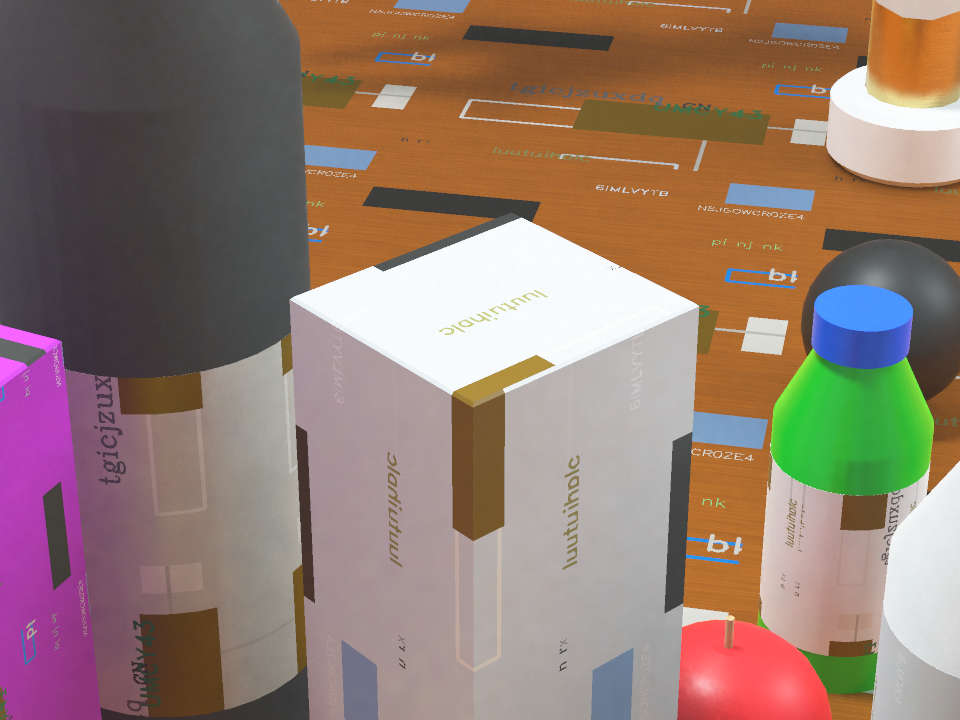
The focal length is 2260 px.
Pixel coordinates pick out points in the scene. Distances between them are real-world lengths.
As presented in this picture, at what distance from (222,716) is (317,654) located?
63 millimetres

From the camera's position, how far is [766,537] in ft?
2.406

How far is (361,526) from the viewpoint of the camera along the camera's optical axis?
1.898 ft

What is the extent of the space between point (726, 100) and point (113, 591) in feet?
1.972

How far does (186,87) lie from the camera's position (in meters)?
0.572

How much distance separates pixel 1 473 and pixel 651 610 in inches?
7.07

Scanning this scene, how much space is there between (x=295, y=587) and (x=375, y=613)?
84 millimetres

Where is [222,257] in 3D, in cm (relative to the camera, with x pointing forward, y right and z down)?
(59.7, -6.8, -2.7)

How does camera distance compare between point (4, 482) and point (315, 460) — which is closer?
point (4, 482)

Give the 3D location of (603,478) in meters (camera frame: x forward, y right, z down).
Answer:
(0.566, 0.031, 0.030)

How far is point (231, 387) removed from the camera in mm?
617

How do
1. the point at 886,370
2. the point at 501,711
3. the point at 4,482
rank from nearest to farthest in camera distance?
the point at 4,482 < the point at 501,711 < the point at 886,370

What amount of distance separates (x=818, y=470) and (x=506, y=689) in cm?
16.8

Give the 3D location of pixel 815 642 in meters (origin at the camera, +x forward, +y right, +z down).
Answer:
(0.729, 0.108, 0.091)

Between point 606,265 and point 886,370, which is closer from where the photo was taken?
point 606,265

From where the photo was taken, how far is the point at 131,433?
0.616 m

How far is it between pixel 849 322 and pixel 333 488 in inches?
7.39

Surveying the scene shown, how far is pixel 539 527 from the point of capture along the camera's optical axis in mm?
556

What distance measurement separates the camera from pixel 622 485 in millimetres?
572

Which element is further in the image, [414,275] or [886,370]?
[886,370]

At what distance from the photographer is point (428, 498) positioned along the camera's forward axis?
1.805 feet

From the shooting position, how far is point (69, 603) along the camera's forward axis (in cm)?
56.3

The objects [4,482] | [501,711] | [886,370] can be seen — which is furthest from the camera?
[886,370]
